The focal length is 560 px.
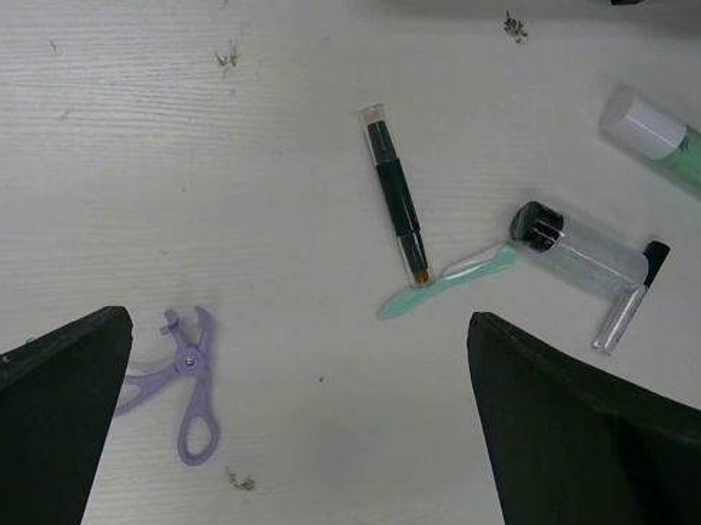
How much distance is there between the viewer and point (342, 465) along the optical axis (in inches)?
14.73

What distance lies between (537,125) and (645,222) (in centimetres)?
11.2

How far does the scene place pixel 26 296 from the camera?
1.056 feet

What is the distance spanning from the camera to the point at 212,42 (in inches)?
13.41

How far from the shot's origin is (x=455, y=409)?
39.2 cm

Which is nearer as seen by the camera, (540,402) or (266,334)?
(540,402)

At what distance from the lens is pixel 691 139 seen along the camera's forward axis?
39.2 cm

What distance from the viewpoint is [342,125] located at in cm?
36.3

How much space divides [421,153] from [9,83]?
10.15 inches

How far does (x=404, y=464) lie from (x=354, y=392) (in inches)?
2.46

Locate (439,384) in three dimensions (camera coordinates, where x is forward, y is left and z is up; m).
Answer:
(0.388, -0.061, -0.083)

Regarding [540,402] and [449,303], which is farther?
[449,303]

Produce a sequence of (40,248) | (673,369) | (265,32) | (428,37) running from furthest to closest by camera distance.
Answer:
(673,369) > (428,37) > (265,32) > (40,248)

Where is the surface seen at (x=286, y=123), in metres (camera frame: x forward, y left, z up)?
(0.354, 0.041, 0.088)

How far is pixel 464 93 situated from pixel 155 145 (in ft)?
0.677

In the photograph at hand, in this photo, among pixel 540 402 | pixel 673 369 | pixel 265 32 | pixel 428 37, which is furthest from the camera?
pixel 673 369

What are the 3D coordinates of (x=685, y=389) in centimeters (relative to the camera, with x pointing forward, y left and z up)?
(43.6, -25.3, -9.6)

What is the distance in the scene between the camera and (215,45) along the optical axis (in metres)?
0.341

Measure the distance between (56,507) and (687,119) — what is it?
0.468 m

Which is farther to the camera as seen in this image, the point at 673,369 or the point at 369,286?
the point at 673,369

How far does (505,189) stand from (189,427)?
0.263 metres

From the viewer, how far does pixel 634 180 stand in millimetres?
416

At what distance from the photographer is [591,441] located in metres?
0.084
